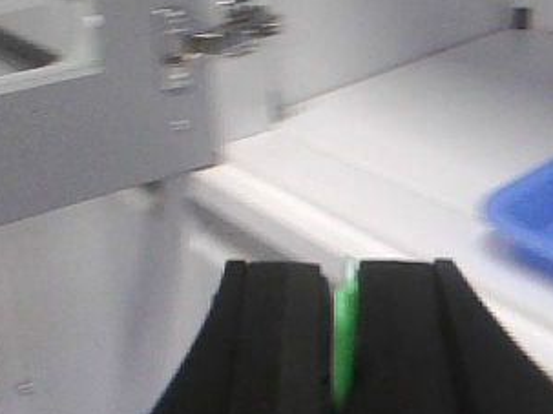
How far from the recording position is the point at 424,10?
897 millimetres

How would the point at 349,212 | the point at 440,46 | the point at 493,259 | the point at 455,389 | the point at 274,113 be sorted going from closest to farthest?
the point at 455,389, the point at 493,259, the point at 349,212, the point at 274,113, the point at 440,46

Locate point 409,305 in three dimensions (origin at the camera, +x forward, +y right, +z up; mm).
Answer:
(111, 16, -12)

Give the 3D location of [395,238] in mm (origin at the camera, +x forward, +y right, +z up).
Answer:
(595, 77, -20)

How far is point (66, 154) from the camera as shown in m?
0.657

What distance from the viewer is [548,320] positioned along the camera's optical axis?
19.69 inches

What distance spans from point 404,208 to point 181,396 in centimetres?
54.3

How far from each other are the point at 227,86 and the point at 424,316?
2.085ft

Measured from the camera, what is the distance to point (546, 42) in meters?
0.925

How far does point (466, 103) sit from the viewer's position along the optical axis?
0.791m

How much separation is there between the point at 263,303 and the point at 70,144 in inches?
22.33

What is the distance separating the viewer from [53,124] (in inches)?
25.26

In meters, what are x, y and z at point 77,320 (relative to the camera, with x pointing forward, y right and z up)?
(0.957, -0.200, -0.112)

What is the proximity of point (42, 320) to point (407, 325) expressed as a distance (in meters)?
0.957

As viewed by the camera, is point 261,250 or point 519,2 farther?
point 519,2

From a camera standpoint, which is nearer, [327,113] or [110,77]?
[110,77]

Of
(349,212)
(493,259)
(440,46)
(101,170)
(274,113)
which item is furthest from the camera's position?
(440,46)

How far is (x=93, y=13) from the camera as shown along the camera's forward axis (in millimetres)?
623

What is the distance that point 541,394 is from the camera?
8.7cm

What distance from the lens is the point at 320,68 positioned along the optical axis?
0.836 m

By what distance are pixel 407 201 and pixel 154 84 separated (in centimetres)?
20.8

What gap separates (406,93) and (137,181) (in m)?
0.270
